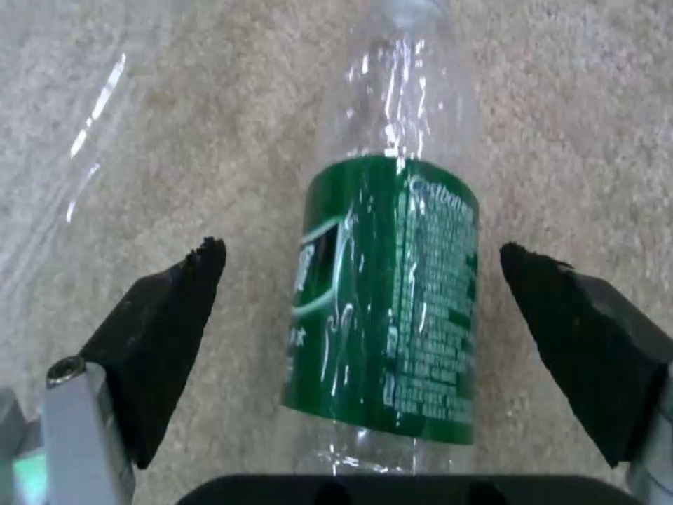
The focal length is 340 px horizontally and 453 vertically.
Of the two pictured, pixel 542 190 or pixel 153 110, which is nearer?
pixel 542 190

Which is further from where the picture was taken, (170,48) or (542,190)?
(170,48)

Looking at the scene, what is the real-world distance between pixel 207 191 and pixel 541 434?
0.523ft

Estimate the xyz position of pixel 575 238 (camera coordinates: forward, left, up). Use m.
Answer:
(0.132, -0.093, 0.004)

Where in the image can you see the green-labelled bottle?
[388, 294]

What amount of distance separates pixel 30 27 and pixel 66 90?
0.150 feet

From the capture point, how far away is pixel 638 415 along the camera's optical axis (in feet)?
0.245

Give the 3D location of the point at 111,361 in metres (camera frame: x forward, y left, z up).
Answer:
(0.068, 0.046, -0.016)

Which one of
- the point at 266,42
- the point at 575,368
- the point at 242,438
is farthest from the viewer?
the point at 266,42

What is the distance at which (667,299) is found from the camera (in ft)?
0.404

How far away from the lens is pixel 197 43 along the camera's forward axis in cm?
18.4

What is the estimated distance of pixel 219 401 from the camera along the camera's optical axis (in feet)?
0.464

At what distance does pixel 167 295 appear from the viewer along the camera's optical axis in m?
0.086

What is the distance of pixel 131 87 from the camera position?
7.27 inches

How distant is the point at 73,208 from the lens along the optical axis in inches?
6.82

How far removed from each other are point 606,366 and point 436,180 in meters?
0.056

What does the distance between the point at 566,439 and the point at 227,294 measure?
5.46 inches

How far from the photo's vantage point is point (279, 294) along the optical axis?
5.79 inches
